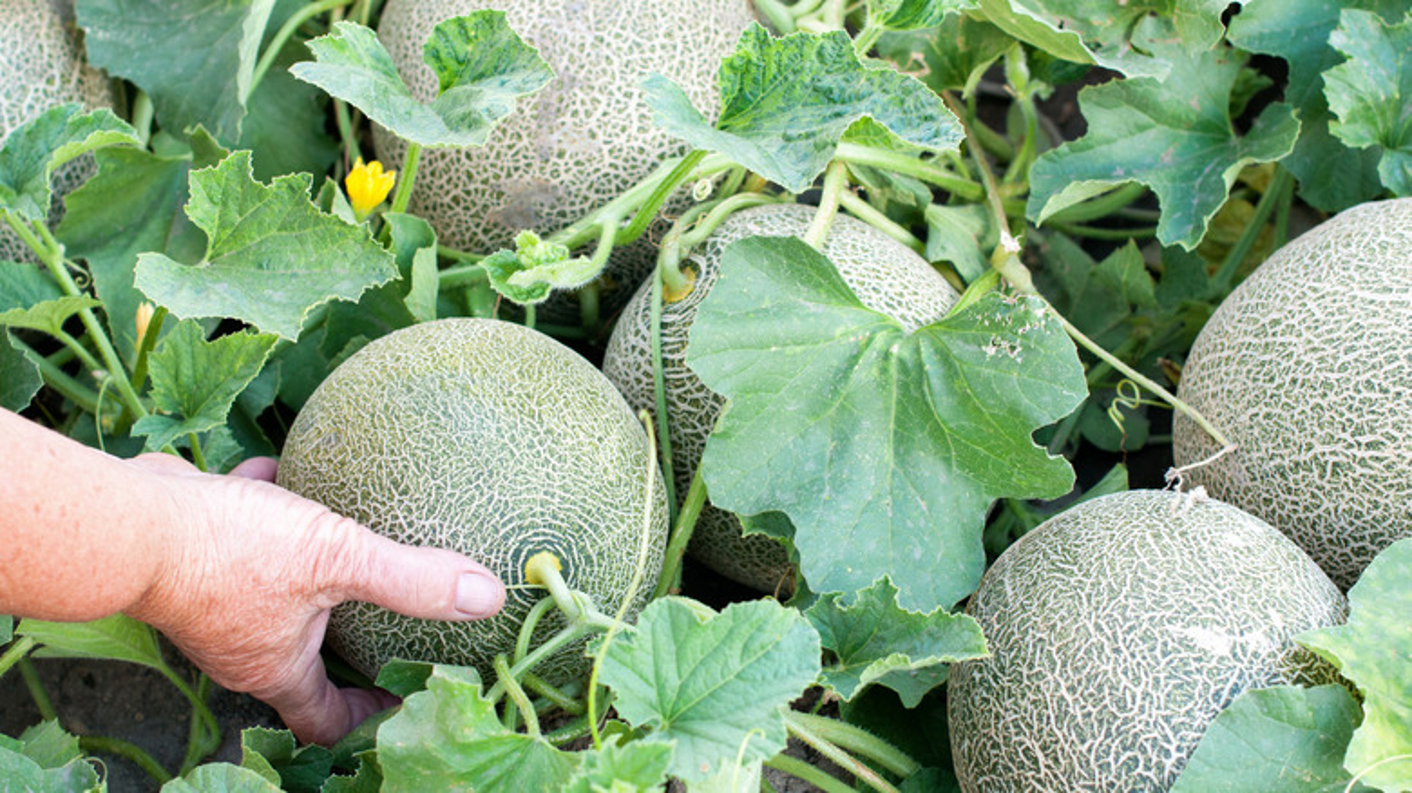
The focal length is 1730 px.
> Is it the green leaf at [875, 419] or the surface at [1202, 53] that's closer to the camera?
the green leaf at [875, 419]
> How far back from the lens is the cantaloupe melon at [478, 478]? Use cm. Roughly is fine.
65 centimetres
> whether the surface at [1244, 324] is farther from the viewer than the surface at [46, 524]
yes
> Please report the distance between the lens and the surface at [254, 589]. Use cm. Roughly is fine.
59 centimetres
